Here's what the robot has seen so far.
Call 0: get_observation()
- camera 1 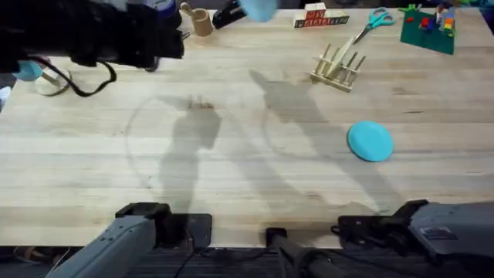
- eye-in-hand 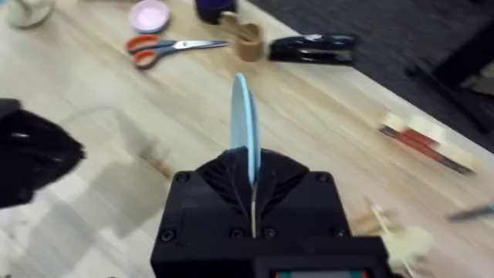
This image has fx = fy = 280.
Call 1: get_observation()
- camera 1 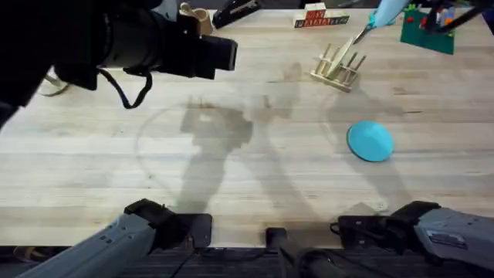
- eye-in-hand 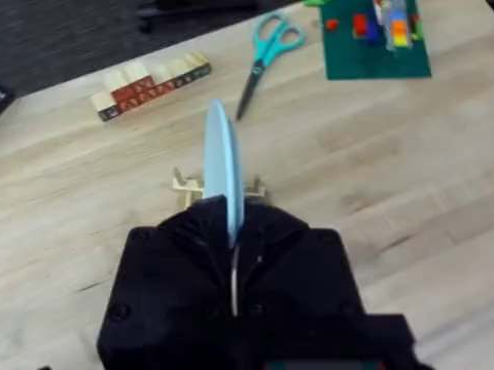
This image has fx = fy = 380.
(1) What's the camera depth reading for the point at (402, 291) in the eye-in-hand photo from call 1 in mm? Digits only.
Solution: 487
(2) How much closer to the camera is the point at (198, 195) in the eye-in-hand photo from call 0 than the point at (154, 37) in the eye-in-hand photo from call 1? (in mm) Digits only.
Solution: 1526
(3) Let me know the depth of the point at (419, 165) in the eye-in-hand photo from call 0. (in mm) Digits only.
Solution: 530
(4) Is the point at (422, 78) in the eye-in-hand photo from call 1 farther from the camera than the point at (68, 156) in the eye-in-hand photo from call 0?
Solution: yes
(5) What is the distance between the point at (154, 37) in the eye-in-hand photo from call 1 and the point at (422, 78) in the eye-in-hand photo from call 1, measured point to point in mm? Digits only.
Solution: 1375
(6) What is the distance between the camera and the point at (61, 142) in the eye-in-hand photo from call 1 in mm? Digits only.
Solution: 542
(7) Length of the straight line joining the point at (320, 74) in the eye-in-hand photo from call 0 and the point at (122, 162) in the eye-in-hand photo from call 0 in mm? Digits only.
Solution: 424
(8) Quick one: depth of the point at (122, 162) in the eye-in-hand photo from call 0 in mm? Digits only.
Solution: 515
